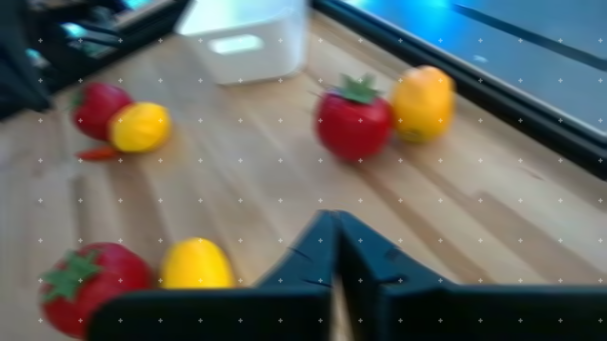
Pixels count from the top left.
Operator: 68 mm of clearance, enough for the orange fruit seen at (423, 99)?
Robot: yes
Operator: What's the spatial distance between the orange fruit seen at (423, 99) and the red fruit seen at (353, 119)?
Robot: The distance of the orange fruit seen at (423, 99) from the red fruit seen at (353, 119) is about 62 mm.
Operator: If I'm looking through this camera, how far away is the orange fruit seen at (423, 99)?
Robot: In camera coordinates, the orange fruit seen at (423, 99) has a depth of 255 mm.
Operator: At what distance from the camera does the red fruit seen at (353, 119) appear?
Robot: The distance between the camera and the red fruit seen at (353, 119) comes out to 250 mm.
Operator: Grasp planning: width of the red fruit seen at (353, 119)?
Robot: In reality, the red fruit seen at (353, 119) is 66 mm wide.
